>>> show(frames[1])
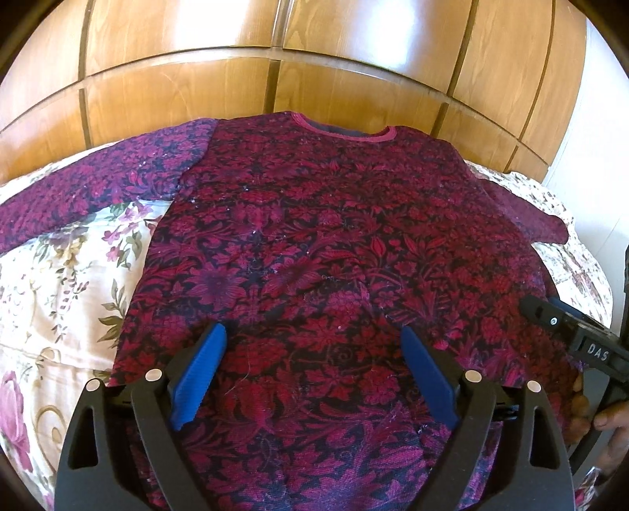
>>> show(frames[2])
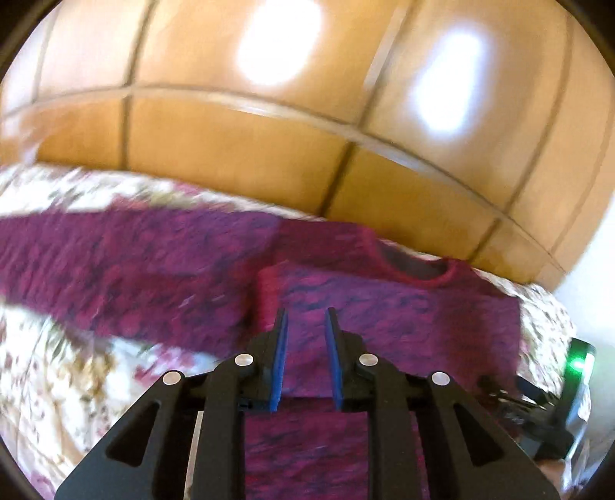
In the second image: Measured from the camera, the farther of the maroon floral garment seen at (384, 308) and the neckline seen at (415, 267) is the neckline.
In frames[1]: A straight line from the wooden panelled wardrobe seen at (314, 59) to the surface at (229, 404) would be 44.7 cm long.
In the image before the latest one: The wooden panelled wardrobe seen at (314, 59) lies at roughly 29.7 cm from the camera.
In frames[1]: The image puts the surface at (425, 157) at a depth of 25.0 cm.
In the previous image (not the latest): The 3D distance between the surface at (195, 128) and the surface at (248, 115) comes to 17.1 cm.
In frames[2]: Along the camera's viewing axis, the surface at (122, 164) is 29.8 cm out.
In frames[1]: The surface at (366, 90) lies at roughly 35.3 cm from the camera.
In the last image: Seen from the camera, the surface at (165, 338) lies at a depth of 12.7 cm.
